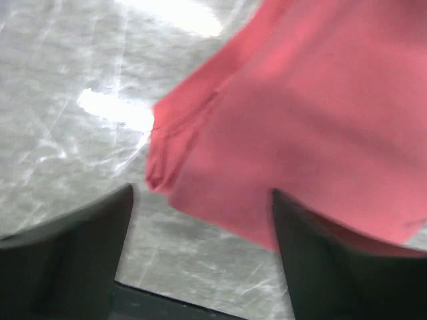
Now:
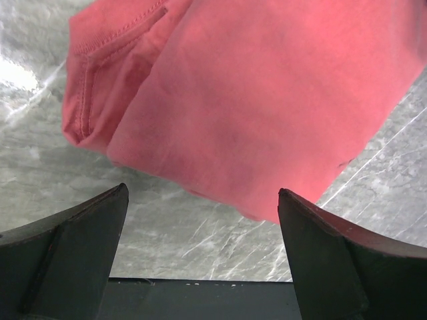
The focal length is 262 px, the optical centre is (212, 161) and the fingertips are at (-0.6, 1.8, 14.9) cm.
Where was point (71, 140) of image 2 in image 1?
[150, 186]
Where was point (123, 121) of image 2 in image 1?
[180, 175]
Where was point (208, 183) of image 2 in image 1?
[247, 229]
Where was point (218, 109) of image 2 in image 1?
[251, 167]
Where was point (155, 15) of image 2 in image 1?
[209, 98]
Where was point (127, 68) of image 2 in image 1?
[188, 136]
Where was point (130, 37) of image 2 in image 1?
[192, 114]
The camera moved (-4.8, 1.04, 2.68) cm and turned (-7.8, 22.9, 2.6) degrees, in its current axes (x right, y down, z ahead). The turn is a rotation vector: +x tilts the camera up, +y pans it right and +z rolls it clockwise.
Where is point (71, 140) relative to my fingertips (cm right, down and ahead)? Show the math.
In image 1: (150, 186)
Lens distortion: small
Without the rotation = (150, 186) rotated by (7.8, -22.9, -2.6) degrees = (21, 157)
Parallax in x = 21 - 71 = -50 px
Pixels from centre = 21 - 212 = -191 px
Depth = (focal length * move right - pixels from centre * move ahead) / parallax = (262 * (-4.8) - (-191) * 2.68) / (-50) = (-1257.6 - (-511.88)) / (-50) = -745.72 / (-50) = 14.9 cm
Right of the camera = (x - centre x) * depth / focal length = (71 - 212) * 14.9 / 262 = -8.0 cm
Down from the camera = (y - centre y) * depth / focal length = (140 - 161) * 14.9 / 262 = -1.2 cm
Offset = (right, down, depth) - fingertips = (-8.0, -1.2, 14.9) - (-0.6, 1.8, 14.9) = (-7.4, -3.0, 0.0) cm
Between the fingers? no
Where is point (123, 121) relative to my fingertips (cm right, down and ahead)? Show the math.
In image 1: (180, 175)
Lens distortion: small
Without the rotation = (180, 175) rotated by (7.8, -22.9, -2.6) degrees = (61, 143)
Parallax in x = 61 - 123 = -62 px
Pixels from centre = 61 - 212 = -151 px
Depth = (focal length * move right - pixels from centre * move ahead) / parallax = (262 * (-4.8) - (-151) * 2.68) / (-62) = (-1257.6 - (-404.68)) / (-62) = -852.92 / (-62) = 13.8 cm
Right of the camera = (x - centre x) * depth / focal length = (123 - 212) * 13.8 / 262 = -4.7 cm
Down from the camera = (y - centre y) * depth / focal length = (121 - 161) * 13.8 / 262 = -2.1 cm
Offset = (right, down, depth) - fingertips = (-4.7, -2.1, 13.8) - (-0.6, 1.8, 14.9) = (-4.1, -3.9, -1.1) cm
Between the fingers? no
